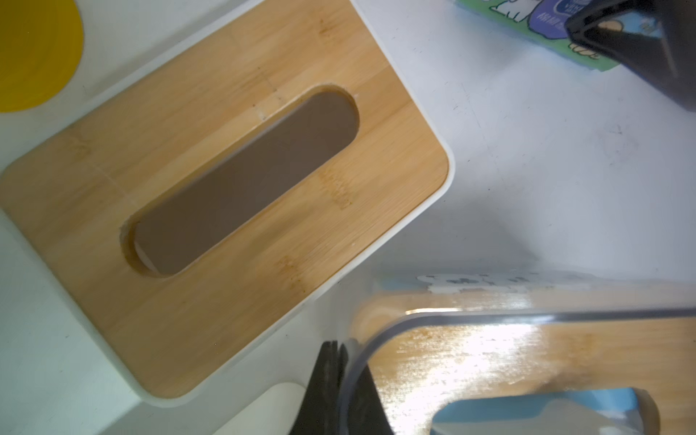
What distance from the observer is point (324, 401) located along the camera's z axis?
0.07 meters

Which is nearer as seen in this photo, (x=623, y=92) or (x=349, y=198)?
(x=349, y=198)

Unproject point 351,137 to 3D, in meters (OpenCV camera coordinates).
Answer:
(0.004, -0.036, 0.121)

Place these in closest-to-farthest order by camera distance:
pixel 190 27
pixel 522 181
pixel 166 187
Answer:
pixel 166 187
pixel 190 27
pixel 522 181

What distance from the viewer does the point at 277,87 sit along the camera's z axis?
0.11 meters

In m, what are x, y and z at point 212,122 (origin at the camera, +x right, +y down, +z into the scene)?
(-0.058, -0.038, 0.108)

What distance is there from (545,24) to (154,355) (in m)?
0.29

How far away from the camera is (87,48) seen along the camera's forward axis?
0.15 meters

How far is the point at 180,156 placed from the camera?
0.347 ft

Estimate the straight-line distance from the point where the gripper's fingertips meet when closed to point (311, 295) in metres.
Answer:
0.03

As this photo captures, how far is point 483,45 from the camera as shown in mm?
185

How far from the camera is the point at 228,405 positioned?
16.1 centimetres

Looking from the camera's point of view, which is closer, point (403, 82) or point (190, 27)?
point (403, 82)

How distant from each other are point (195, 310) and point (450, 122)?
192 millimetres

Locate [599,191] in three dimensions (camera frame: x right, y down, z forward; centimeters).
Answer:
(20.9, -1.8, 19.8)

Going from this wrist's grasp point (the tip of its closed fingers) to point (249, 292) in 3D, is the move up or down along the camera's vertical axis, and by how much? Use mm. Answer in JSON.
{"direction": "up", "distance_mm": 18}

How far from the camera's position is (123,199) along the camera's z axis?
0.337 feet

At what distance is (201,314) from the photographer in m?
0.11

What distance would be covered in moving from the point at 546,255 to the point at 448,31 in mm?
178

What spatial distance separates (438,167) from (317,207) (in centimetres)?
6.3

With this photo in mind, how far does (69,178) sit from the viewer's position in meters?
0.10

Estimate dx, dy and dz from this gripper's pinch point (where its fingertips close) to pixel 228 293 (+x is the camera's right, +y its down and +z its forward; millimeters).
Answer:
(-51, -18, 12)

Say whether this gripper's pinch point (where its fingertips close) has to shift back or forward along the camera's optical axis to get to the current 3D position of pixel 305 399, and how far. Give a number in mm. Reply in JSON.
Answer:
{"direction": "back", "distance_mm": 29}

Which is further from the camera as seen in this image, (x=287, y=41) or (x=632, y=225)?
(x=632, y=225)

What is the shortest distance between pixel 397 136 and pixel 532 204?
0.474 ft

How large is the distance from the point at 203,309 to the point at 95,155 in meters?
0.07

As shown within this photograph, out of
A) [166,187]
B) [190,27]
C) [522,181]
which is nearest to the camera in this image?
[166,187]
